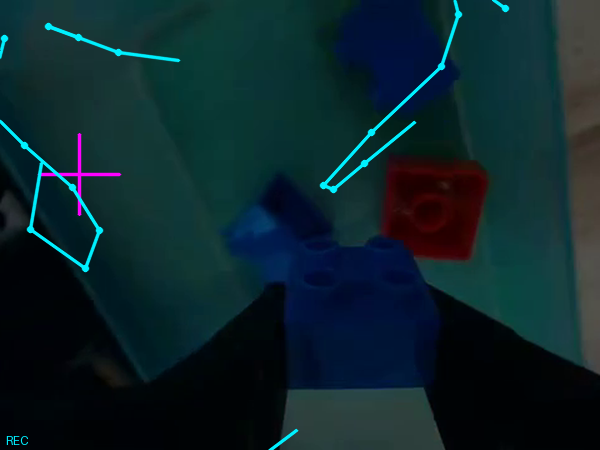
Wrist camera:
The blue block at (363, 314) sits 8 cm from the camera.
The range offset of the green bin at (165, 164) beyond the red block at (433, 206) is 3 cm.
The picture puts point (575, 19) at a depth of 13 cm.
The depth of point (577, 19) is 13 cm.
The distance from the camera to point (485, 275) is 17 cm.
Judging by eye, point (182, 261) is 19 cm from the camera.
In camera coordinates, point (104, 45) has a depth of 15 cm.
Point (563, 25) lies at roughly 13 cm from the camera.
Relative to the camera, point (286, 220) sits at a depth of 15 cm.
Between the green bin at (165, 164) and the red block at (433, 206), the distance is 11 cm.
